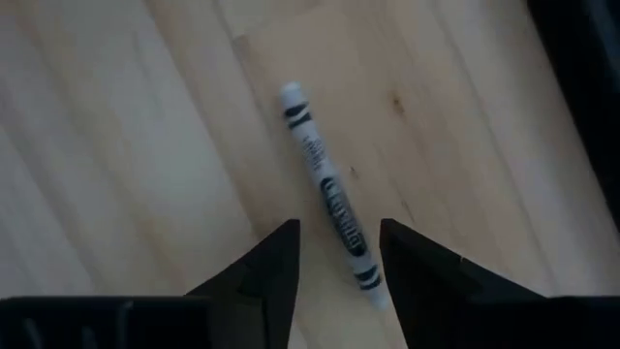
How do I get my jaws over to the silver-grey crayon near (329, 195)? Need all three directions. Measure in cm. -> Left 0 cm, then up 1 cm, then forward 1 cm.
